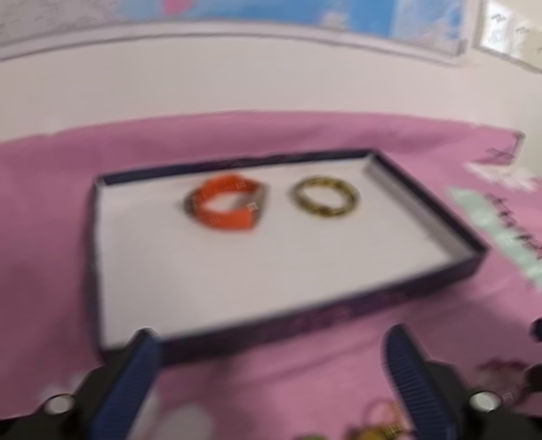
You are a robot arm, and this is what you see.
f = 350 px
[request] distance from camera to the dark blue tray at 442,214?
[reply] About 30.7 cm
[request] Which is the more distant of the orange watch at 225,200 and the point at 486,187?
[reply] The point at 486,187
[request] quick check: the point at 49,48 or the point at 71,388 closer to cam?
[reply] The point at 71,388
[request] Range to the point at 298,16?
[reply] About 36.6 cm
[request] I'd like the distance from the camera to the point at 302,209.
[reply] About 32.7 cm
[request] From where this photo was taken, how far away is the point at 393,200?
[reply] About 36.1 cm
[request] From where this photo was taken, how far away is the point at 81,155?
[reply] About 34.7 cm
